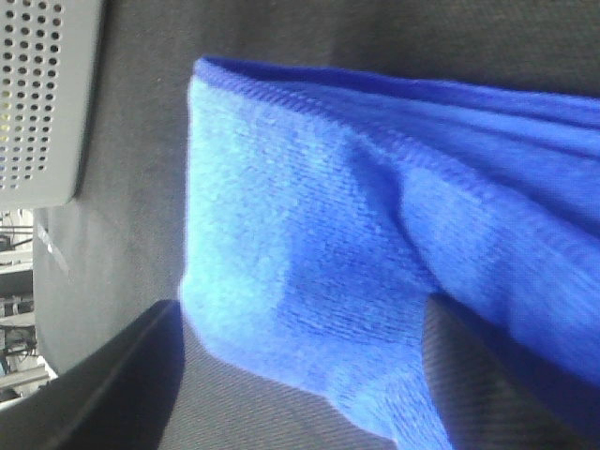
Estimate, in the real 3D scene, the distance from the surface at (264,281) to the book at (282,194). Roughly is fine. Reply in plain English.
The camera can't see the book from here.
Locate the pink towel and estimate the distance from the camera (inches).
I can't spot any pink towel.
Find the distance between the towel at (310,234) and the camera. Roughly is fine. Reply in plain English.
The towel at (310,234) sits about 5in away.
